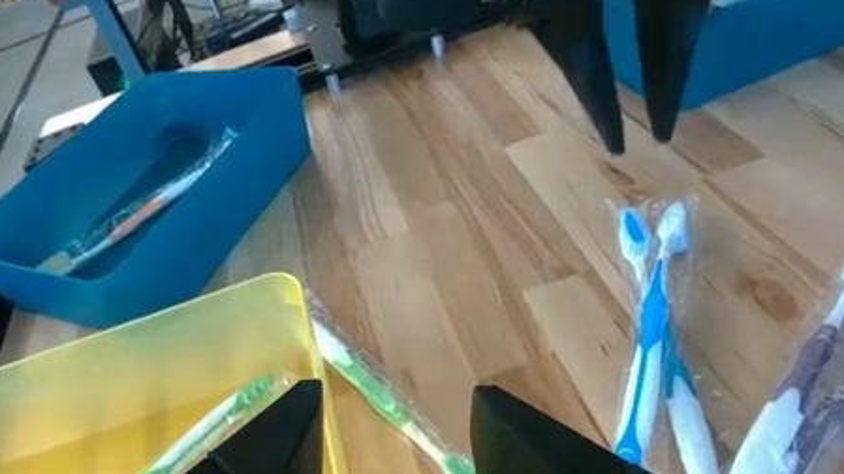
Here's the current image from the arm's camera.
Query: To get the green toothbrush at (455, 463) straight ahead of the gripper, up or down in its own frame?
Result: down
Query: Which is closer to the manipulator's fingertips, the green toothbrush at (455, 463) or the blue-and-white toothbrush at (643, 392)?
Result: the green toothbrush
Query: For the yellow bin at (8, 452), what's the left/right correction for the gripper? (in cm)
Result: left 21.7 cm
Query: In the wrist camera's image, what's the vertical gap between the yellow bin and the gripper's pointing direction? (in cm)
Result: down 15.0 cm
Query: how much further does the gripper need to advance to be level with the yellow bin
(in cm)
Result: 22.3 cm
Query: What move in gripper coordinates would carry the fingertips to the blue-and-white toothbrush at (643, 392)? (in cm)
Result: right 12.7 cm, down 7.3 cm, forward 15.4 cm
